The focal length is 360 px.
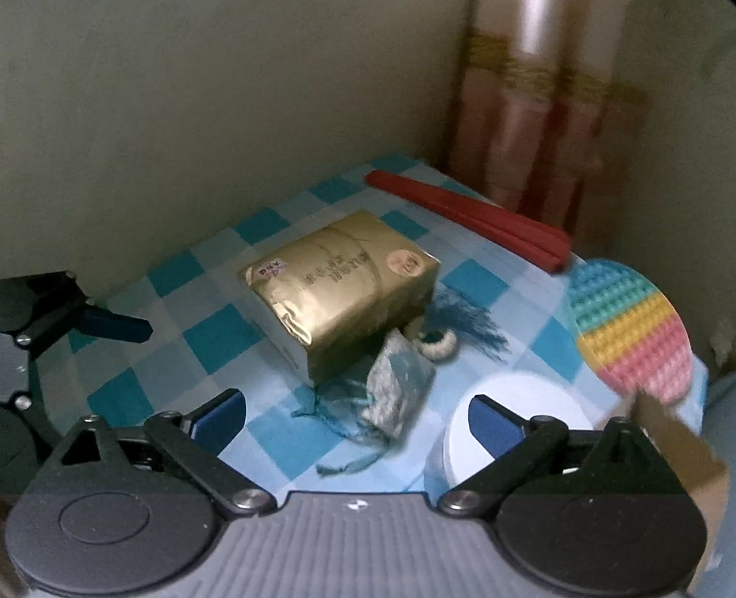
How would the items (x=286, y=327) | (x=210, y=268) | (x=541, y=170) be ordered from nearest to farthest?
(x=286, y=327) < (x=210, y=268) < (x=541, y=170)

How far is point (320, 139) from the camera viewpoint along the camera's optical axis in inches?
16.29

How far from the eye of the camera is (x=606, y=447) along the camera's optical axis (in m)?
0.07

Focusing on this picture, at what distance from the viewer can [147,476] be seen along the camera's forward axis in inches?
2.32

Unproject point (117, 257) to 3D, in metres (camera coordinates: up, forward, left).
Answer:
(0.045, 0.299, 0.254)

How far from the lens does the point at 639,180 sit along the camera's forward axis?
0.74 m

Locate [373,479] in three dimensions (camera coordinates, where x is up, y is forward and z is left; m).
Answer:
(-0.122, 0.220, -0.004)

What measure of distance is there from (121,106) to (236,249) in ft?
0.64

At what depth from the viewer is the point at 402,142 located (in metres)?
0.53

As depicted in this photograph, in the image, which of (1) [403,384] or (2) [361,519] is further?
(1) [403,384]

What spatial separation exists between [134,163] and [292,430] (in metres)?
0.27

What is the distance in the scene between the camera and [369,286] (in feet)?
0.84

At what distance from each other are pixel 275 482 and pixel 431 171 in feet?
1.45

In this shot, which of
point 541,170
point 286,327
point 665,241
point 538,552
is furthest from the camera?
point 665,241

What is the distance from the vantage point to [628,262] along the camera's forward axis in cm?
88.4

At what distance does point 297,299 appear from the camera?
0.24m

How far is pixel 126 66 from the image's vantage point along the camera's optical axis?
0.640 feet

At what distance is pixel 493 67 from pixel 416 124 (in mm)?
163

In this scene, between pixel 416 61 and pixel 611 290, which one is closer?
pixel 611 290

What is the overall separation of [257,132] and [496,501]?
1.269ft

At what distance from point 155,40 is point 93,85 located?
0.208 feet

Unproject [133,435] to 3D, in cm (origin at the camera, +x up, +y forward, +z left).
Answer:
(-3.7, 7.8, 6.4)

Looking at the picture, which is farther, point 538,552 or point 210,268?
point 210,268
